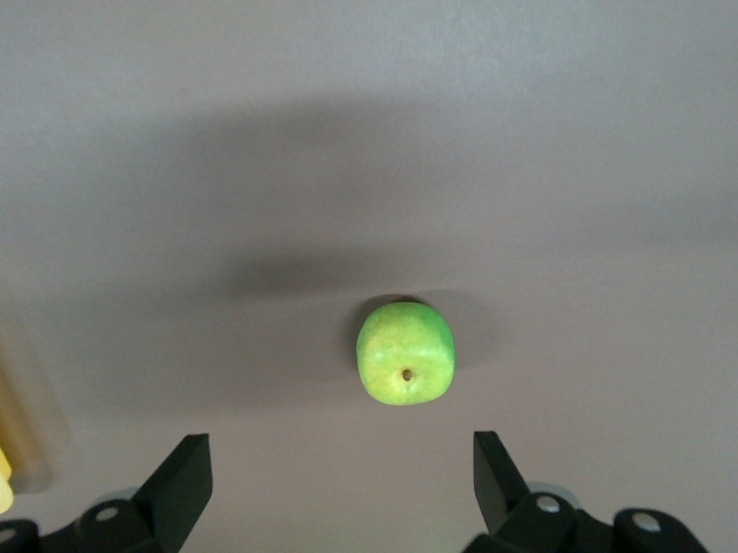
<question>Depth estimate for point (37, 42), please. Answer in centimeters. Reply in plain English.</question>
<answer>The camera is 31.0 cm from point (37, 42).</answer>
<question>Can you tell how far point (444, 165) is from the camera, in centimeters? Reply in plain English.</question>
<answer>Depth: 33.5 cm.</answer>
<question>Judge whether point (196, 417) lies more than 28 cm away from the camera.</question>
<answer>Yes.</answer>
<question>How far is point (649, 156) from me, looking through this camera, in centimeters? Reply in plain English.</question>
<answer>Roughly 32.7 cm.</answer>
